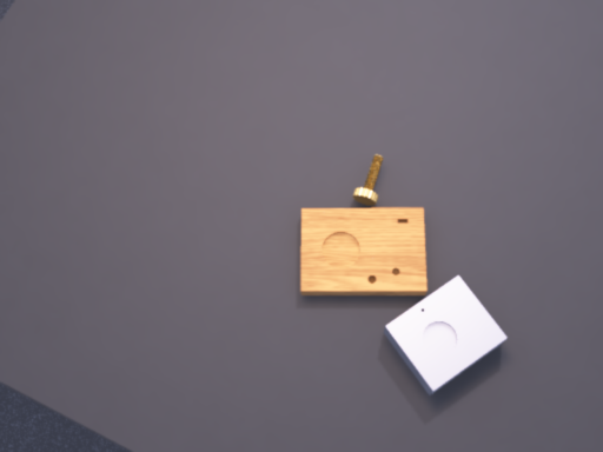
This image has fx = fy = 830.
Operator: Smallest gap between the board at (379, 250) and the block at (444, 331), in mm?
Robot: 7
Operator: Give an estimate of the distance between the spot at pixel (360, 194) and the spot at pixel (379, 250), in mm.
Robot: 69
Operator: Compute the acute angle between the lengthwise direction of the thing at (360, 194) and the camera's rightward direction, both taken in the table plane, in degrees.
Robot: 71
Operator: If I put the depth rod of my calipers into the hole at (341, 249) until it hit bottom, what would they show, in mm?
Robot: 5
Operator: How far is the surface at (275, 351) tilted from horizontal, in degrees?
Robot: 0
